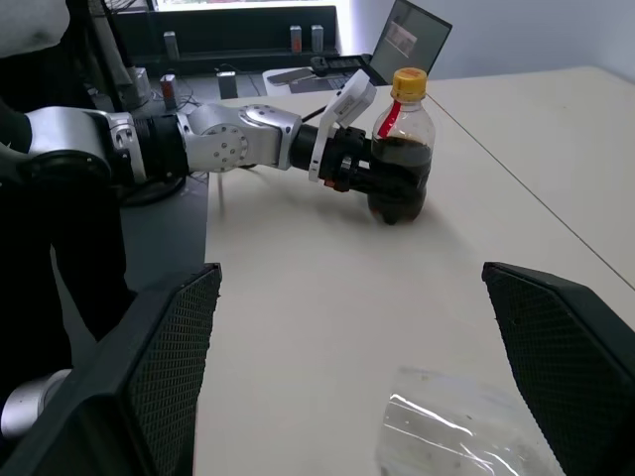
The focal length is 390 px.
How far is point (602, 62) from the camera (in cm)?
74.5
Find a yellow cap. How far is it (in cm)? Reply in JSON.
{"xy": [409, 81], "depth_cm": 35.1}
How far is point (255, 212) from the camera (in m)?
0.450
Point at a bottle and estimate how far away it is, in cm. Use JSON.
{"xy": [404, 129], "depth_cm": 37.4}
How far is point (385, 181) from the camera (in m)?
0.398
